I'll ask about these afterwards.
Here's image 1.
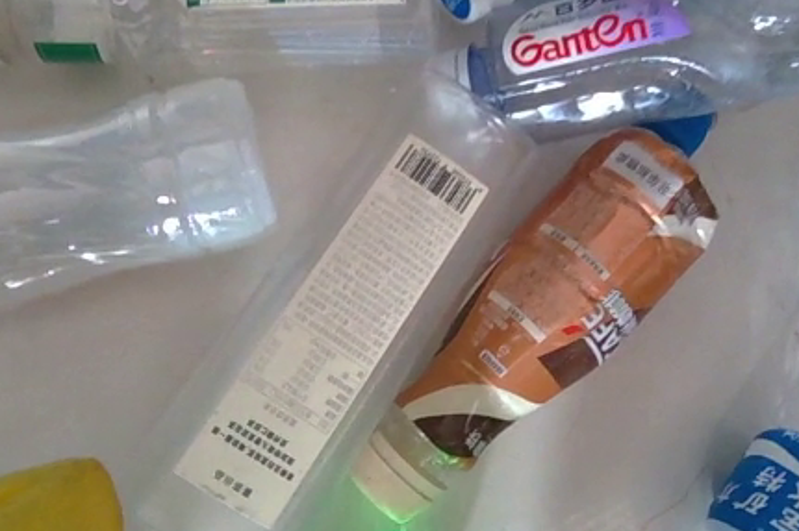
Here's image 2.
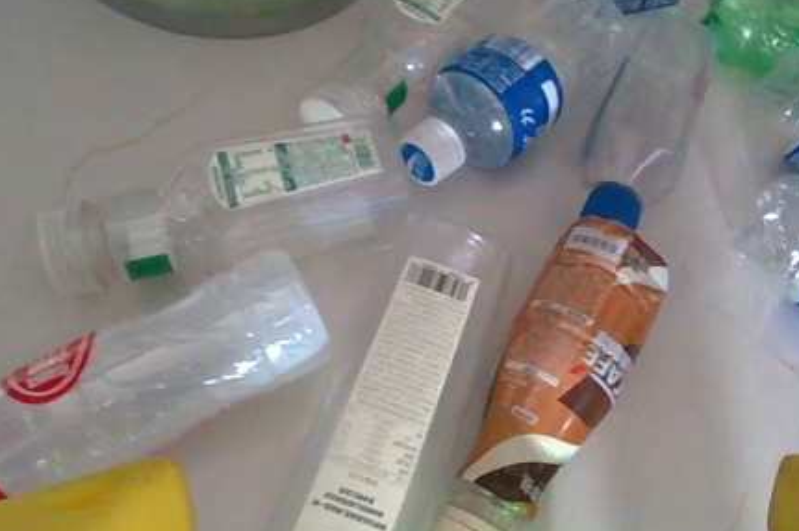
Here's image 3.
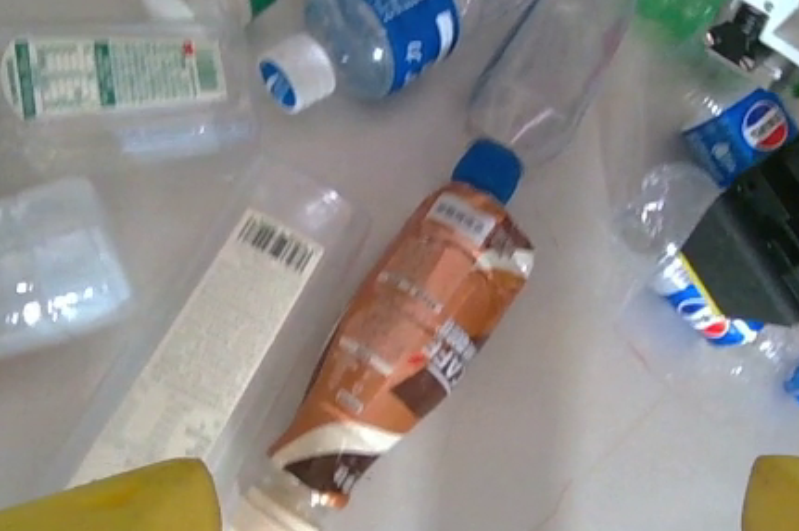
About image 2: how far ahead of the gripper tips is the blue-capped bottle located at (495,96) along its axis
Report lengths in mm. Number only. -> 298
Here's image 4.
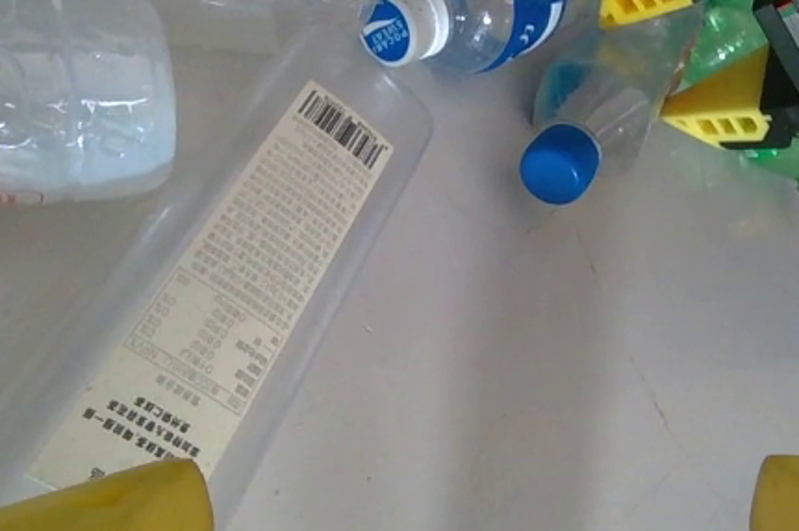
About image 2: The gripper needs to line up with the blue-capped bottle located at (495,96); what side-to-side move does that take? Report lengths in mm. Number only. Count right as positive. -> 10
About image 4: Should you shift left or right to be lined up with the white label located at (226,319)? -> left
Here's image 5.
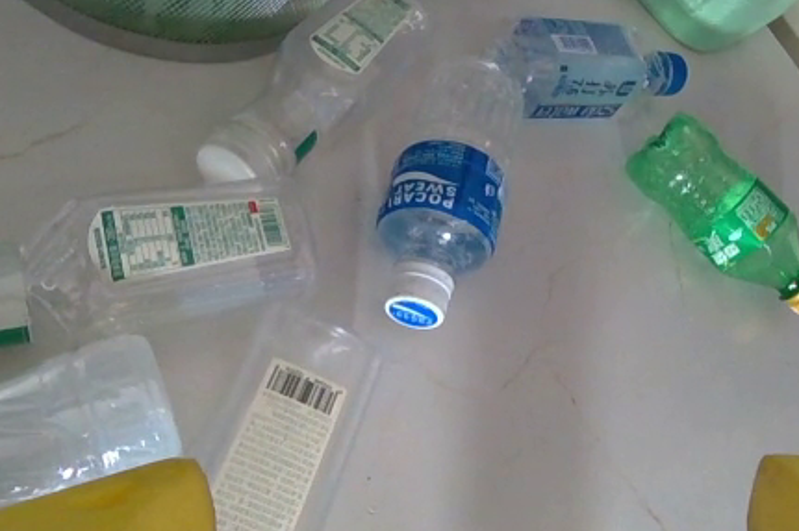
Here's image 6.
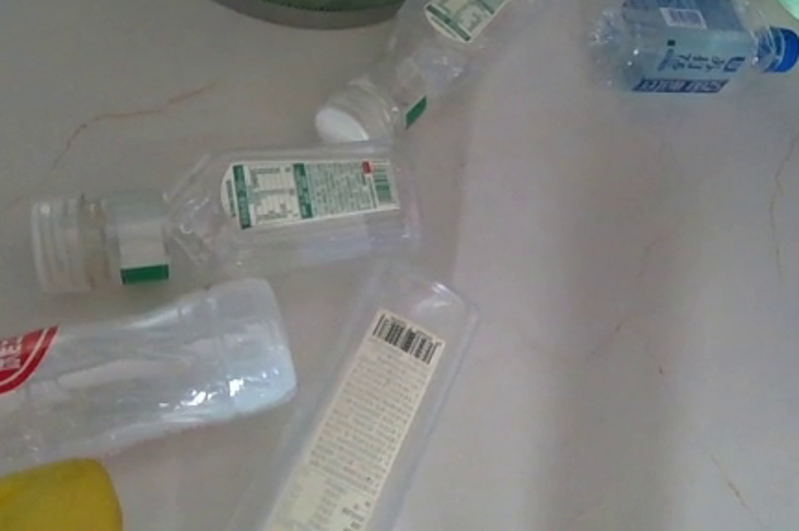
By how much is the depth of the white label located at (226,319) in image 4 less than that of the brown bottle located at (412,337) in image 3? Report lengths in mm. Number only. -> 110
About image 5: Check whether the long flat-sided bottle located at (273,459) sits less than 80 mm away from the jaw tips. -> No.
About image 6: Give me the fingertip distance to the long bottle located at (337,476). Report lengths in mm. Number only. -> 199
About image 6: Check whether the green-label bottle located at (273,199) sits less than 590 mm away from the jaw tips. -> Yes.
